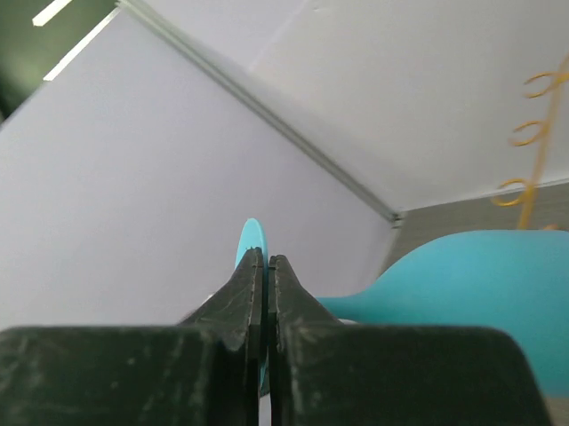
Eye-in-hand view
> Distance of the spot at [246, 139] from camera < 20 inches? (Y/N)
N
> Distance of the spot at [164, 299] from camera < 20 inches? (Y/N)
N
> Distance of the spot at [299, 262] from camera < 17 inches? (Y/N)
N
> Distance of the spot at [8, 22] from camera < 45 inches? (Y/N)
N
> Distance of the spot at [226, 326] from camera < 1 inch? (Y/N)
N
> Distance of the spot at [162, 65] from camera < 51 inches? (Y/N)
Y
